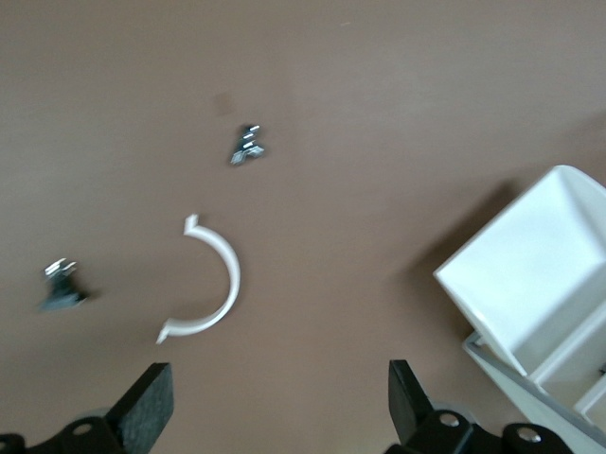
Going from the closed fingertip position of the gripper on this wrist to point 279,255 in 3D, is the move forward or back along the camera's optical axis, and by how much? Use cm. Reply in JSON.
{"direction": "forward", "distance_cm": 41.2}

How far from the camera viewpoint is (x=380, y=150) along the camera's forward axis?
0.577 m

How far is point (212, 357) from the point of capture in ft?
1.908

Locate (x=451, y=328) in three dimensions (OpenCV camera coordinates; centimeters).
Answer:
(25.6, 17.2, 64.4)

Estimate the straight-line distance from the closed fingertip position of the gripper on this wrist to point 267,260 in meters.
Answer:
0.413

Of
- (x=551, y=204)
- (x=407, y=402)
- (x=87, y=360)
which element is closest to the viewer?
(x=407, y=402)

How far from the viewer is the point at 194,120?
52.6cm

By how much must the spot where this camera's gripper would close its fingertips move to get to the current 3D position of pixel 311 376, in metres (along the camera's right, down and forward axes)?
(0.021, 0.183, 0.451)

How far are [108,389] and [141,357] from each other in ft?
0.235

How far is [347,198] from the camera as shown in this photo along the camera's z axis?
58.0 centimetres

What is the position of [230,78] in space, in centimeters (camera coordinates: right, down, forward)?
(-10.8, -22.0, 52.5)

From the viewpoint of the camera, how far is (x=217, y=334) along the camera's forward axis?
0.578 meters

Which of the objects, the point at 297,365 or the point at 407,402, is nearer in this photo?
the point at 407,402

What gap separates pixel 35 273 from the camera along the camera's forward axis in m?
0.522

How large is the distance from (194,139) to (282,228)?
0.603ft

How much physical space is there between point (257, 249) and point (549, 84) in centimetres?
55.4

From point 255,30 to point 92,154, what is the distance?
289mm

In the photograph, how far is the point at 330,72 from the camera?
0.547 m

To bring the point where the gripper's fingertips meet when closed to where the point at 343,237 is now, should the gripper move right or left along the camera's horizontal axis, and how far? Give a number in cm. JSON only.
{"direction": "right", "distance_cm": 7.0}

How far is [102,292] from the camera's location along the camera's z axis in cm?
54.1

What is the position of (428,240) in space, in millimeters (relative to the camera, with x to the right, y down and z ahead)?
(205, 16, 613)

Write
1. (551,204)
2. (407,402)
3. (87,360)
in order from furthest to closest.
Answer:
1. (551,204)
2. (87,360)
3. (407,402)

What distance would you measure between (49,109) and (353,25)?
444 millimetres

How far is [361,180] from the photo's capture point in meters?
0.579

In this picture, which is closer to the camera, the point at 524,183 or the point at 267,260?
the point at 267,260

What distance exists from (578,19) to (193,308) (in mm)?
774

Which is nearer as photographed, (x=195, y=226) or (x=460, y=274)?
(x=195, y=226)
